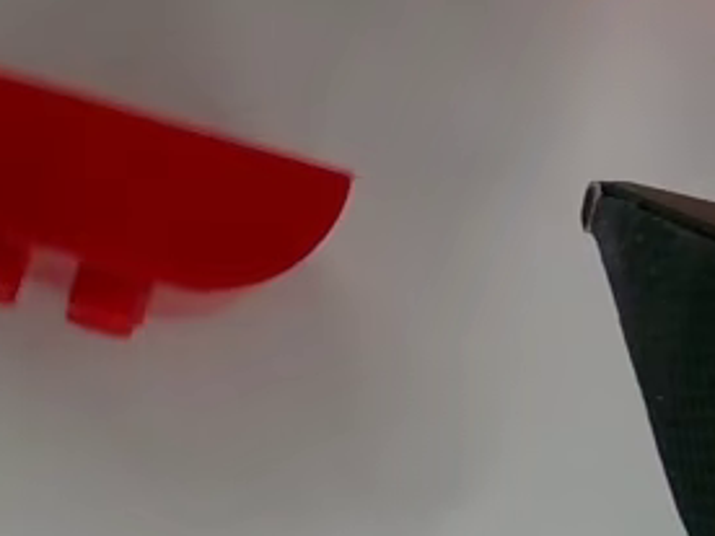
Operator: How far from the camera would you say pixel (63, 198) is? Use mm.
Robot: That's 125 mm.
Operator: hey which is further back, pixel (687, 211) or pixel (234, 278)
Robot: Probably pixel (234, 278).
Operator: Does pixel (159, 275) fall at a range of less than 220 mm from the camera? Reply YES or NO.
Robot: YES
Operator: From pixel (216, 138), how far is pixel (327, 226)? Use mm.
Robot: Around 18 mm.
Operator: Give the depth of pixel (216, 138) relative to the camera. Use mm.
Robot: The depth is 128 mm.
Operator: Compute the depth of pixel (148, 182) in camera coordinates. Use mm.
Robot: It's roughly 127 mm from the lens.
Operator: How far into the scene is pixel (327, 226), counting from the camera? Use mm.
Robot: 129 mm.
